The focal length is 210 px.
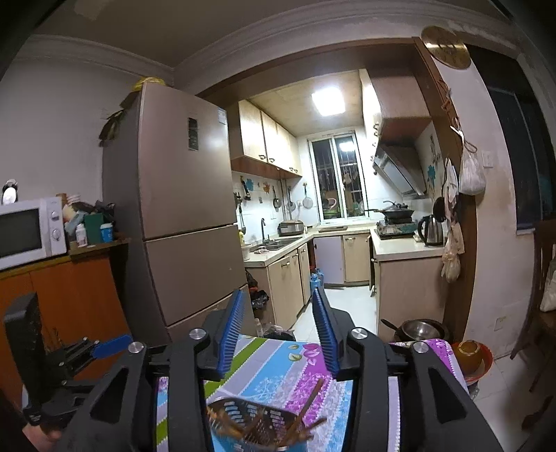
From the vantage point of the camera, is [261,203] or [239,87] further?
[261,203]

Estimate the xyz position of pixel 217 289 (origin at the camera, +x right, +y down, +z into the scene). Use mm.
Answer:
(-280, 247, 965)

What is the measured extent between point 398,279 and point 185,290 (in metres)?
1.220

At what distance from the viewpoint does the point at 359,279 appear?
269.5 centimetres

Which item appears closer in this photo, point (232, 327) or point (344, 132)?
point (232, 327)

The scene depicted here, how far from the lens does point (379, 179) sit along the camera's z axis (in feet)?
9.205

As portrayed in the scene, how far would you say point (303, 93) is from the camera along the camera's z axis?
1.836 meters

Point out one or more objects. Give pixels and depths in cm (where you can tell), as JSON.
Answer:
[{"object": "metal pot", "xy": [420, 330], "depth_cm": 105.7}, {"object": "orange bowl", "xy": [469, 355]}, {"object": "tall fridge", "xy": [181, 209], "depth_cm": 81.6}, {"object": "holder", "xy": [257, 422]}]

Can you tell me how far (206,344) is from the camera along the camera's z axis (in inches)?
2.96

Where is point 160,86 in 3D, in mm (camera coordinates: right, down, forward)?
(-519, -669, 673)

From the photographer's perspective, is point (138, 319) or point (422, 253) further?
point (422, 253)

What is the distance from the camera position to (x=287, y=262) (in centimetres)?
193.0

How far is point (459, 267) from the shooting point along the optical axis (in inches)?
33.72

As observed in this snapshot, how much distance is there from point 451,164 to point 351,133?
2.395 metres

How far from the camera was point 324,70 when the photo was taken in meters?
1.104

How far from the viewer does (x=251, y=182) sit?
256.9 cm

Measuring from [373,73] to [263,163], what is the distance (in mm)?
1371

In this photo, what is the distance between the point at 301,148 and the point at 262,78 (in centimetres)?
211.0
